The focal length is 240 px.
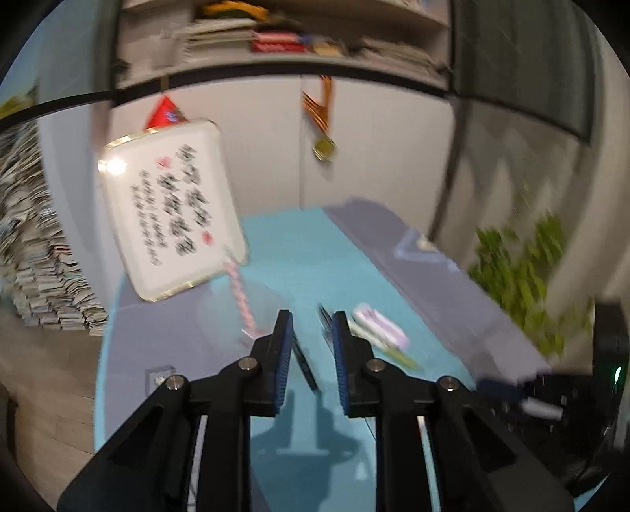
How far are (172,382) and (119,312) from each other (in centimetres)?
32.3

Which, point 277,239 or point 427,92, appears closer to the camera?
point 277,239

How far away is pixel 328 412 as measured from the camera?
0.201 metres

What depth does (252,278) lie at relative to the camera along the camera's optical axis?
0.351m

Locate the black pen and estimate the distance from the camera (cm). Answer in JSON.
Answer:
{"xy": [305, 364], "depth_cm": 24.2}

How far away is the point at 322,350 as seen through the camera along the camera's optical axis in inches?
10.29

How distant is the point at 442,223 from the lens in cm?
93.6

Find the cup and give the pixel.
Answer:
[244,310]

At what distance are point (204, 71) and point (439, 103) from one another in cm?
71.2

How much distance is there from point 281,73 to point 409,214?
0.649 meters

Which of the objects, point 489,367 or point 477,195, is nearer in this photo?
point 489,367

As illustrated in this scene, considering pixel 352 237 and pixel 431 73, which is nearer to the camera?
pixel 352 237

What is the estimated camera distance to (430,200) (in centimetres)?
83.9

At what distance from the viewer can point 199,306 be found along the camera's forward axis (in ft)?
0.985

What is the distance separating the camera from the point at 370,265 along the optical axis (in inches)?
15.22

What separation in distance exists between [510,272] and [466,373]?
0.485 metres

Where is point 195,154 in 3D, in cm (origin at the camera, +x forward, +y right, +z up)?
(30.5, -17.9, 15.2)

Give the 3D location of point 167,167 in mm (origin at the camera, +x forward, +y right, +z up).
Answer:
(283, -215, 130)

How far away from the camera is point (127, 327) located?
0.250 meters
